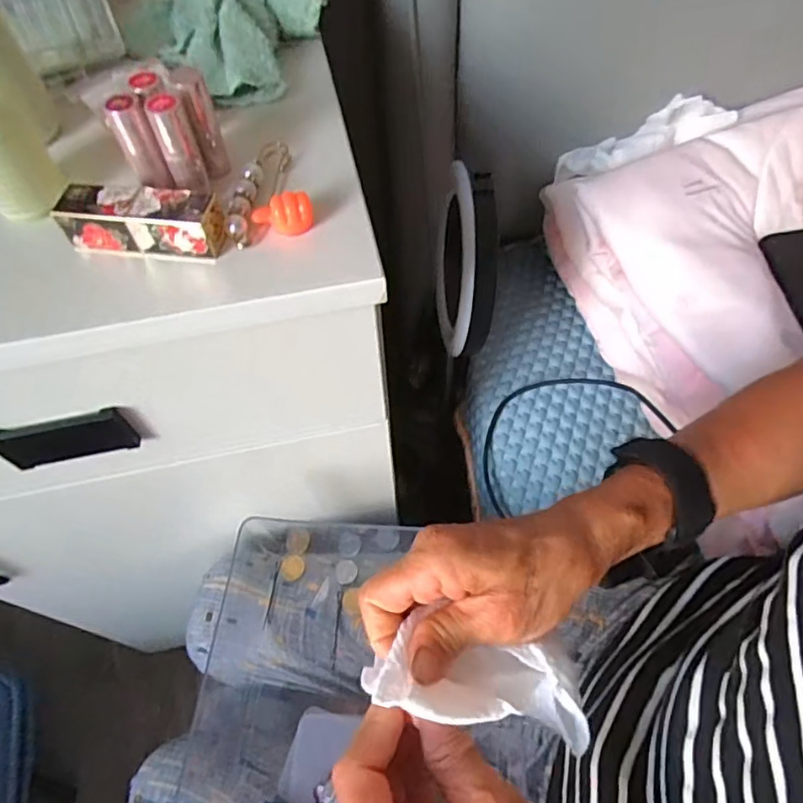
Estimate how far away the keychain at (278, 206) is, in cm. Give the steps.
Edge pixels: (279, 141), (279, 235)
Actual size ~ 4.8 cm
Size in the image = 235 - 141 = 94 px
Focal length ~ 580 px
Distance from the camera = focal length * actual size / size in the image = 580 * 4.8 / 94 = 29.6 cm
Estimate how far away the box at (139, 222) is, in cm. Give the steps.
Edge pixels: (51, 215), (225, 227)
Actual size ~ 8.5 cm
Size in the image = sqrt((225 - 51)**2 + (227 - 215)**2) = 174 px
Distance from the camera = focal length * actual size / size in the image = 580 * 8.5 / 174 = 28.3 cm
